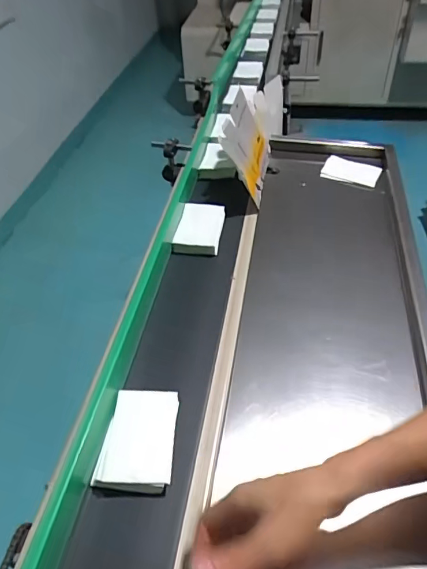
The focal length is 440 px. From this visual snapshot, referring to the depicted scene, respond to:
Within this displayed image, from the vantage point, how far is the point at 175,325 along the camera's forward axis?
2.433ft

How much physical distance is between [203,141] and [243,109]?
157 millimetres

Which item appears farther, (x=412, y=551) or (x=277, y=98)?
(x=277, y=98)

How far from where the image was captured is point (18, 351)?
1.21 meters

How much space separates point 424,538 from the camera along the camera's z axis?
490 millimetres

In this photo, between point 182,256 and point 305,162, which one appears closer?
point 182,256

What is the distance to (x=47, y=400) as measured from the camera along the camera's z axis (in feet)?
4.01

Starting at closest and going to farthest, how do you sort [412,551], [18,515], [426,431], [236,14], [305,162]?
[426,431] < [412,551] < [305,162] < [18,515] < [236,14]

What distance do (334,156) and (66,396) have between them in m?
0.94

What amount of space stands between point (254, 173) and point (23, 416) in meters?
0.90

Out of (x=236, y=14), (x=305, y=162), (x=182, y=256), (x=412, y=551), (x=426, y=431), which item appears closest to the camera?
(x=426, y=431)

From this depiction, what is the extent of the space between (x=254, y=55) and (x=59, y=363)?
42.03 inches

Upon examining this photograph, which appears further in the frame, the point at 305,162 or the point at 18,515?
the point at 18,515

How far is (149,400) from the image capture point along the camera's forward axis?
0.50 m

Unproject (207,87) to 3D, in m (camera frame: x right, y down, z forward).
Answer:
(-0.015, -0.483, 1.082)

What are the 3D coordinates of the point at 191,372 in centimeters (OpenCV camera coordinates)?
(-3.7, 14.9, 74.6)

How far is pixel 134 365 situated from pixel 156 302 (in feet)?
0.36

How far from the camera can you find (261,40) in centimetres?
141.9

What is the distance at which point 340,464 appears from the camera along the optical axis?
344 millimetres

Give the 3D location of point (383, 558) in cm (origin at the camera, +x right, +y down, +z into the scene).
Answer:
(19.1, 30.9, 49.6)

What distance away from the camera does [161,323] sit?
0.74m

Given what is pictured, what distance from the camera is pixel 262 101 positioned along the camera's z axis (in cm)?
89.3

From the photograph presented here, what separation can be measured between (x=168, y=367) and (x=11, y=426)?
67.4cm
